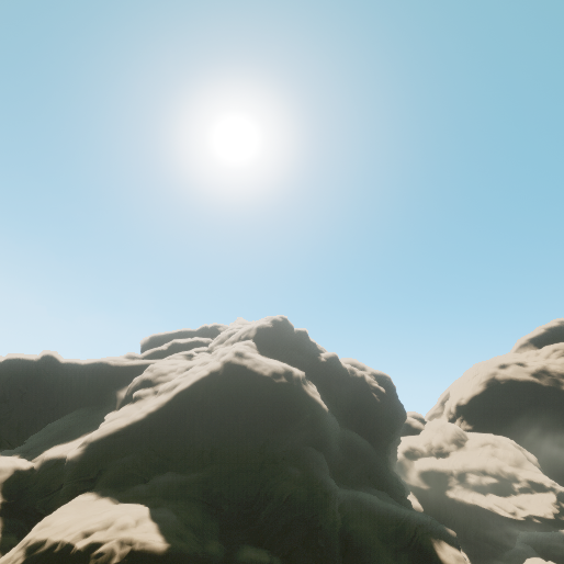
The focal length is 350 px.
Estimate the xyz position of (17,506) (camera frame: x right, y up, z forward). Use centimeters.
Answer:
(-2052, -1780, 2793)

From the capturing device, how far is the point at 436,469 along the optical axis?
71.2 metres

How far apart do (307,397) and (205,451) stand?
40.1 ft

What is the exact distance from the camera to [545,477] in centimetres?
5821

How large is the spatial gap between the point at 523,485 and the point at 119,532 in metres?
70.5

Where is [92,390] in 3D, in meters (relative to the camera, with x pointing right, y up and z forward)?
(-23.19, -13.87, 44.54)

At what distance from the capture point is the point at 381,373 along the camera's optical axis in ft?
208

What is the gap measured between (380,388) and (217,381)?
32.4 meters

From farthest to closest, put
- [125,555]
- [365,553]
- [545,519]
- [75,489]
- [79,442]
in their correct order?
1. [545,519]
2. [79,442]
3. [365,553]
4. [75,489]
5. [125,555]

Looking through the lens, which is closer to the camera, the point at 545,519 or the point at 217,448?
the point at 217,448

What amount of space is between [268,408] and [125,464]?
13.3 m

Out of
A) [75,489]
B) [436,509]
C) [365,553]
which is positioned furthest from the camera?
[436,509]

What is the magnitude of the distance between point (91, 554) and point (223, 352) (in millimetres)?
24077

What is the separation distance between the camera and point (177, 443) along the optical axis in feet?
108

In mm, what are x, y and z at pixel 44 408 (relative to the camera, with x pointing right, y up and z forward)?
(-29289, -16273, 45079)

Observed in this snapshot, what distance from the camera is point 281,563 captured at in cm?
2415

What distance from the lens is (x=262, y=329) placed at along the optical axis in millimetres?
50975

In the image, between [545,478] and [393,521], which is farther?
[545,478]

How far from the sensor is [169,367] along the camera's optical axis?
143 ft

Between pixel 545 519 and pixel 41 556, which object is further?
pixel 545 519

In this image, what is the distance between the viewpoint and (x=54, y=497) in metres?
27.9

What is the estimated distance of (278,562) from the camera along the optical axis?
24044 mm

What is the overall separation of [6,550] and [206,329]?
41192 millimetres
